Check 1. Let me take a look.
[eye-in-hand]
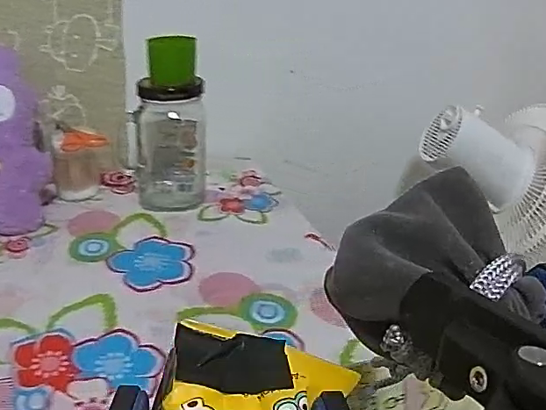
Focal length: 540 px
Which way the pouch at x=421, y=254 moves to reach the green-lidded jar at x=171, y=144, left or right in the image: left.
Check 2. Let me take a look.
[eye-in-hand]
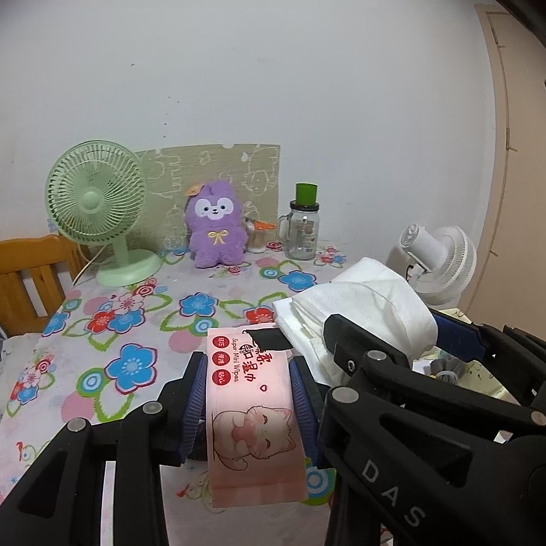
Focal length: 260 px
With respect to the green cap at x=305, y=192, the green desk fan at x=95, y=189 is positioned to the left in the frame.
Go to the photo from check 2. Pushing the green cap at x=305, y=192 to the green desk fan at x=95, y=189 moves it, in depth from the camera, closer
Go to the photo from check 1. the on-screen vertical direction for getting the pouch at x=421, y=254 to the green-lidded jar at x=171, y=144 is up
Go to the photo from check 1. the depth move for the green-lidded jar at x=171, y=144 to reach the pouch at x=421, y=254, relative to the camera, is closer
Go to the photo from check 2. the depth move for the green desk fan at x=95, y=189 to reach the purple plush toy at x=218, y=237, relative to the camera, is farther
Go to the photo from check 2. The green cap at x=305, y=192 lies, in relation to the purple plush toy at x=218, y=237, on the right side of it in the image.
